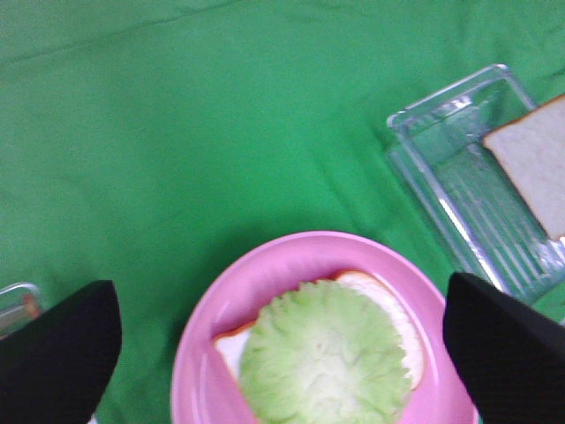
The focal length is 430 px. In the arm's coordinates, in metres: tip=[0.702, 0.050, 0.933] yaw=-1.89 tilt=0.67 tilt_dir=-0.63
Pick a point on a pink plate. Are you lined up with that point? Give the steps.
Pink plate: at (207, 397)
Where the gripper would land if it went straight down: (209, 309)
Gap right in the picture ≈ 0.004 m
Gap up in the picture ≈ -0.056 m
Picture right, in the arm's axes = (cos(yaw), sin(yaw)) = (cos(-1.89), sin(-1.89)) = (-0.314, -0.949)
Picture up, in the arm's axes = (-sin(yaw), cos(yaw)) = (0.949, -0.314)
Move = gap right · picture right + gap up · picture up = 0.004 · (-0.314, -0.949) + (-0.056) · (0.949, -0.314) = (-0.054, 0.014) m
Goal = tip + move = (0.702, 0.050) + (-0.054, 0.014) = (0.648, 0.064) m
Length of the move = √((-0.054)² + 0.014²) = 0.056 m
Lined up (within 0.02 m)? 0.056 ≥ 0.02, so no
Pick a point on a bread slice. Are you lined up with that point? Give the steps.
Bread slice: at (526, 146)
Where the gripper would land if it went straight down: (209, 309)
Gap right in the picture ≈ 0.260 m
Gap up in the picture ≈ 0.138 m
Picture right, in the arm's axes = (cos(yaw), sin(yaw)) = (cos(-1.89), sin(-1.89)) = (-0.314, -0.949)
Picture up, in the arm's axes = (-sin(yaw), cos(yaw)) = (0.949, -0.314)
Move = gap right · picture right + gap up · picture up = 0.260 · (-0.314, -0.949) + 0.138 · (0.949, -0.314) = (0.049, -0.290) m
Goal = tip + move = (0.702, 0.050) + (0.049, -0.290) = (0.751, -0.240) m
Length of the move = √(0.049² + (-0.290)²) = 0.294 m
Lined up (within 0.02 m)? 0.294 ≥ 0.02, so no
